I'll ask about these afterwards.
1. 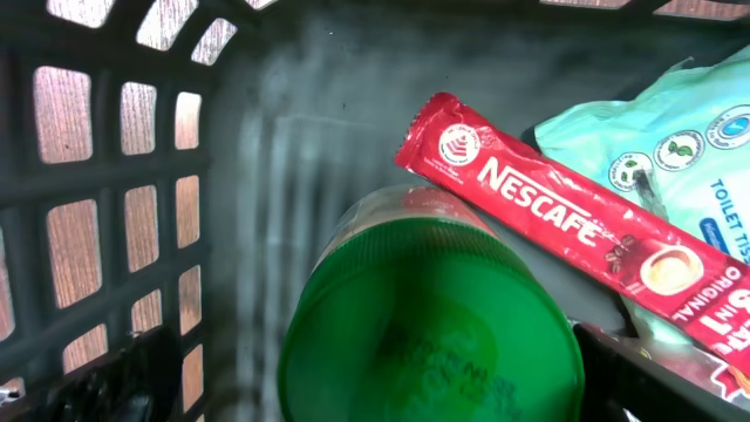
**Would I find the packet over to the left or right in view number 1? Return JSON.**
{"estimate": "right"}

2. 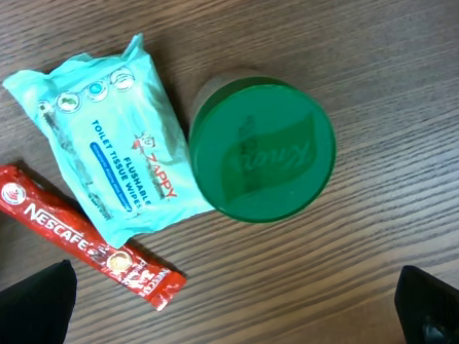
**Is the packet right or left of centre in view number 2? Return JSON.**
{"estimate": "left"}

